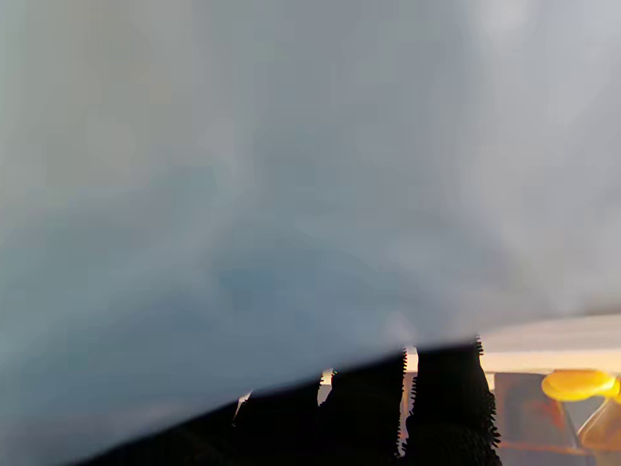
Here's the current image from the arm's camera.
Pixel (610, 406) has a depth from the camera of 35cm.
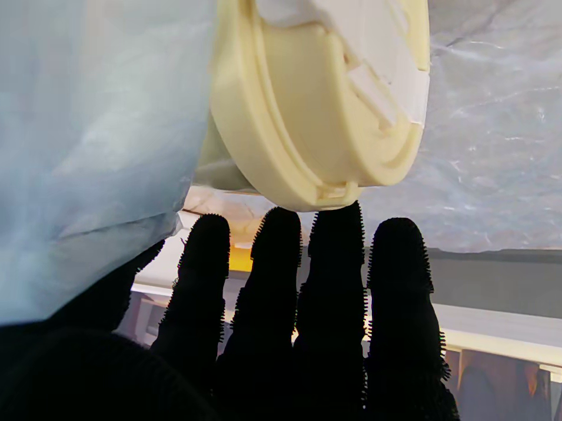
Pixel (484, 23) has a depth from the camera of 13cm.
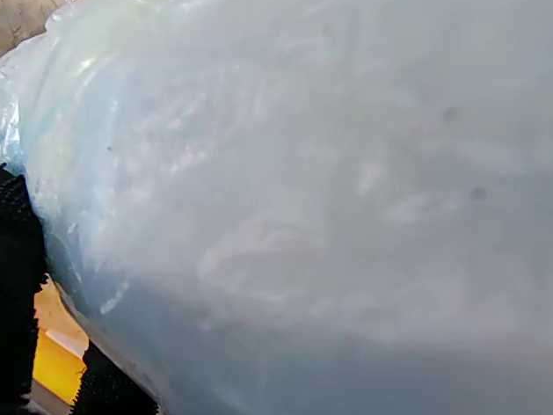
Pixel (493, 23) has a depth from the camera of 9cm.
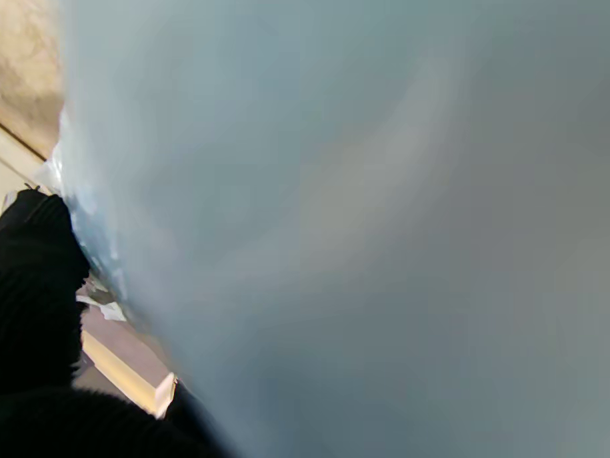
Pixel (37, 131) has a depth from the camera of 33cm.
